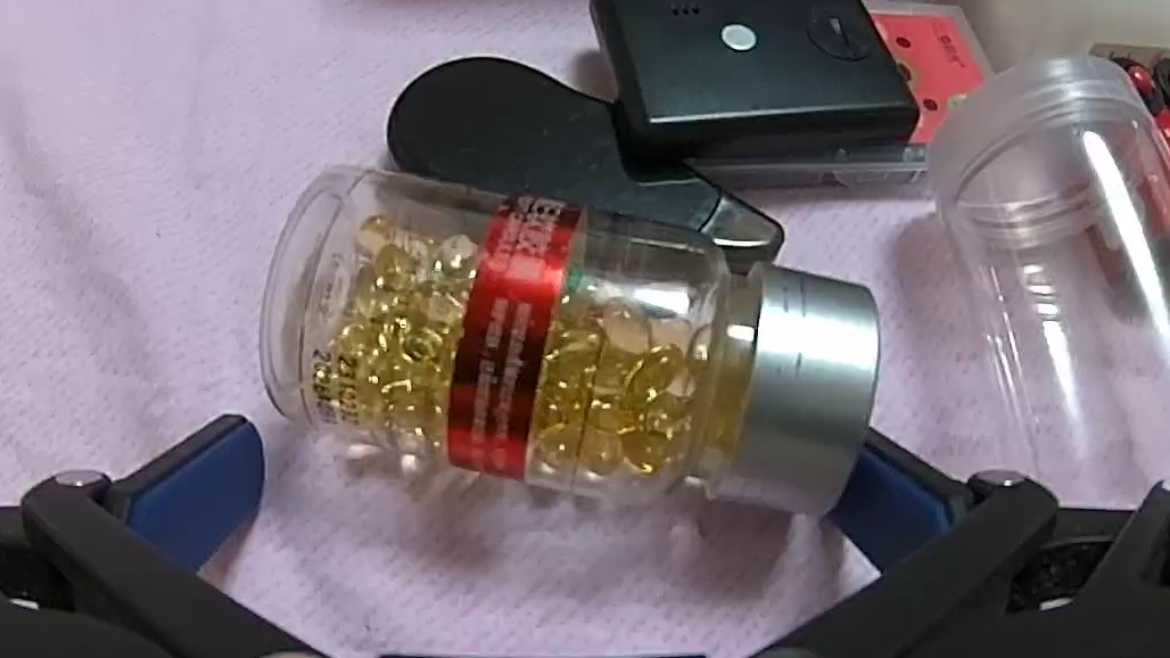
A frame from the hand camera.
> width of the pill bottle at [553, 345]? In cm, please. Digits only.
4.3
